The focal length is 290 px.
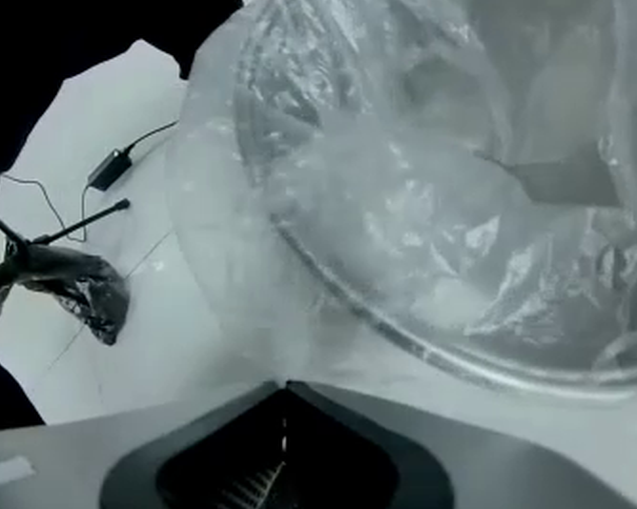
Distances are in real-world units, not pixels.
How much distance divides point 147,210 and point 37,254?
0.753ft

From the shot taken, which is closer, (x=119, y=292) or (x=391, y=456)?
(x=391, y=456)

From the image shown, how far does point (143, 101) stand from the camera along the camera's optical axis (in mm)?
635

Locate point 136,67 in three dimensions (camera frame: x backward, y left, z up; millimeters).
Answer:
(-701, 566, 594)

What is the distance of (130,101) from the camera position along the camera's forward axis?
25.75 inches

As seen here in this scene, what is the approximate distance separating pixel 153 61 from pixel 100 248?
59.0 centimetres

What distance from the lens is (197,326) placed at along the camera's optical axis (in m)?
0.42

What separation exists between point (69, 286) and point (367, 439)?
532mm

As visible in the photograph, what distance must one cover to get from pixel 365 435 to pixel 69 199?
0.92m

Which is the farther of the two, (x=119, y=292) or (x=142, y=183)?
(x=142, y=183)

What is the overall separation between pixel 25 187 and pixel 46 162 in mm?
147

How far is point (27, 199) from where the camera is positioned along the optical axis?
0.71 meters

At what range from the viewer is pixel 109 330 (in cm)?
44.6

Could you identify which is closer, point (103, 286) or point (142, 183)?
point (103, 286)

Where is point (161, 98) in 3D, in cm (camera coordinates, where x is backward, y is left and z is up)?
(-61.5, 39.8, 40.3)

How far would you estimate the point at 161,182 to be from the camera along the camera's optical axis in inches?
20.98

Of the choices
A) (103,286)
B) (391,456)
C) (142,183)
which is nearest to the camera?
(391,456)

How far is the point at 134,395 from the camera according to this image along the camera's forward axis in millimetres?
426

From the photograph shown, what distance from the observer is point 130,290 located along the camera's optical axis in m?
0.49

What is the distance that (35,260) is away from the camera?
334mm

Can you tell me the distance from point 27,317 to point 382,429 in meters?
1.00

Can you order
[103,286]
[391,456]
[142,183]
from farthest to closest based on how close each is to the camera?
[142,183]
[103,286]
[391,456]

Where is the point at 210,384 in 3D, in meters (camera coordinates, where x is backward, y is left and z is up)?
(-0.389, 0.156, -0.194)
